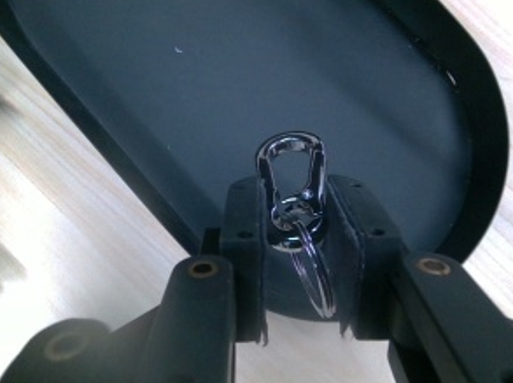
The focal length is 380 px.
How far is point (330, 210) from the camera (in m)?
0.101
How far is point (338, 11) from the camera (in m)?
0.193
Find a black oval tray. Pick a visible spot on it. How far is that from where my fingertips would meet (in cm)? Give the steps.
Where the fingertips would meet: at (290, 207), depth ≈ 11.2 cm
Black oval tray: at (189, 65), depth ≈ 19.6 cm
Forward = object depth − fingertip depth = 19.6 − 11.2 = 8.4 cm
Right of the fingertips ≈ -4.5 cm
Down from the fingertips ≈ -6.8 cm
Distance = √(forward² + right² + down²) = √(8.4² + (-4.5)² + (-6.8)²) = 11.7 cm
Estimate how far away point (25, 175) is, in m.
0.200
